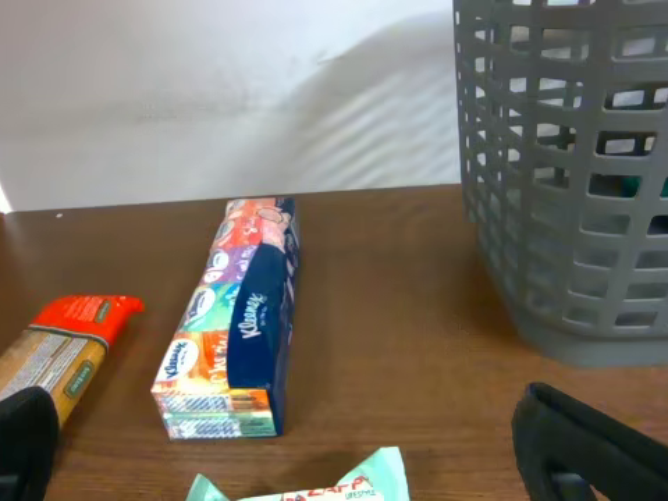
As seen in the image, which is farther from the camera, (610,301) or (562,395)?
(610,301)

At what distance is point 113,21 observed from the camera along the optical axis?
520 mm

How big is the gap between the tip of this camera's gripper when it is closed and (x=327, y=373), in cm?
24.5

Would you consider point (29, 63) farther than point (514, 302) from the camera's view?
Yes

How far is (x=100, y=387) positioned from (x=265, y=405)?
0.495 ft

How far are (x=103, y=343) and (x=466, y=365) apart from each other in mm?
280

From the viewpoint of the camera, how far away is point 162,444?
28.6 cm

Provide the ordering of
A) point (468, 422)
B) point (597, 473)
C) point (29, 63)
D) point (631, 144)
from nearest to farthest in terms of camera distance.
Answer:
point (597, 473) → point (631, 144) → point (468, 422) → point (29, 63)

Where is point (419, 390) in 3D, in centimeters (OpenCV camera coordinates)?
(5.8, 9.6, 31.6)

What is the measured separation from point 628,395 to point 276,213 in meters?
0.307

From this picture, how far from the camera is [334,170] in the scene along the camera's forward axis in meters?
0.610

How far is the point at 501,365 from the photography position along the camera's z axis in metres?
0.331

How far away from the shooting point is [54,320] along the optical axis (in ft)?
1.156

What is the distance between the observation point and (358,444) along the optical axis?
28.1 cm

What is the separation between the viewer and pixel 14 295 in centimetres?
45.0

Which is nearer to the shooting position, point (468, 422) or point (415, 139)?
point (468, 422)

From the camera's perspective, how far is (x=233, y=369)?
27.1 centimetres

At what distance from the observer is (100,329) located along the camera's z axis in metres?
0.353

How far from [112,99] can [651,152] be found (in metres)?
0.574

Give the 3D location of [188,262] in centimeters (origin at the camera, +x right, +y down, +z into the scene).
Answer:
(-16.0, 1.3, 48.5)

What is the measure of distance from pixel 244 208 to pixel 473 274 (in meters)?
0.229

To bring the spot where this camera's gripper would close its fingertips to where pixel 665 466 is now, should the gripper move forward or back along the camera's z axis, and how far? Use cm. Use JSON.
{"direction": "back", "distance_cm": 2.6}

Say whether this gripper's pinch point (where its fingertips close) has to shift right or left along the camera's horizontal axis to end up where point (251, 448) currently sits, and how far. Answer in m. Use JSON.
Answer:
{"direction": "left", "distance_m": 0.043}

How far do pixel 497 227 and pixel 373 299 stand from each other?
4.69 inches

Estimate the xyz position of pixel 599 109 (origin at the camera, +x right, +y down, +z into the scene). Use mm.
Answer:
(129, -69, 231)

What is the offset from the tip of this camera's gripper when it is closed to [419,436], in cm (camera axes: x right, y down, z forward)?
(6.1, 8.1, 18.9)

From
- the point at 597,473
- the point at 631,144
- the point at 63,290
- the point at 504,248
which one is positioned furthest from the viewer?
the point at 63,290
